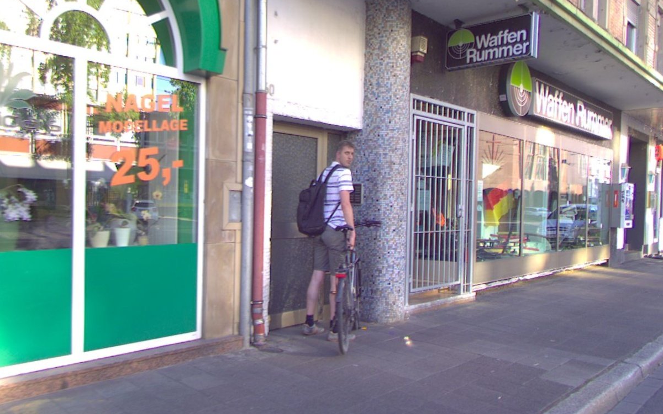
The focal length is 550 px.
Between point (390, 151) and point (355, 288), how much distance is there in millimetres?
1727

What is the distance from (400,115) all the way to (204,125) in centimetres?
258

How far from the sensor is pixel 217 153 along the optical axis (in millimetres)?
4819

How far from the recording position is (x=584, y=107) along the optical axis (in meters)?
11.4

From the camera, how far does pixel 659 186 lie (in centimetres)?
1754

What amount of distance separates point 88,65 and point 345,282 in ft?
9.83

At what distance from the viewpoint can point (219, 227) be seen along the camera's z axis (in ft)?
15.9

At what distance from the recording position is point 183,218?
4958mm

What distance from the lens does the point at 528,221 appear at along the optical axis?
1173 centimetres

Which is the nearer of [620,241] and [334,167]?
[334,167]

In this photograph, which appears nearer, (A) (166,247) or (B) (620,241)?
(A) (166,247)

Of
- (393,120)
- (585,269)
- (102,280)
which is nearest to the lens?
(102,280)

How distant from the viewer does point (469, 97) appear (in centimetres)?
810

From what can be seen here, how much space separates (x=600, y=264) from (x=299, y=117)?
1021cm

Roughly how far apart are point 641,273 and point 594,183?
6.60ft

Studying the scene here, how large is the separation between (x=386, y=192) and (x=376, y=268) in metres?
0.87

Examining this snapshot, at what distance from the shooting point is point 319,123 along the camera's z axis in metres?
6.37

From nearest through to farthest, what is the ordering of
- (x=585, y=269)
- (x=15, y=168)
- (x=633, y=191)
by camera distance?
1. (x=15, y=168)
2. (x=585, y=269)
3. (x=633, y=191)

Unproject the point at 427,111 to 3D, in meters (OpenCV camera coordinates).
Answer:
(1.19, -1.17, 7.23)

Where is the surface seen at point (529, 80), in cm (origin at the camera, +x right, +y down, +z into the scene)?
(306, -191, 915)

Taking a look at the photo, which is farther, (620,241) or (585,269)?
(620,241)

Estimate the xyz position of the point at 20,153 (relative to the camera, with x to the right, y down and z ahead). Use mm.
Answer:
(-4882, -817, 8074)

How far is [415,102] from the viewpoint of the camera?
8.08 metres
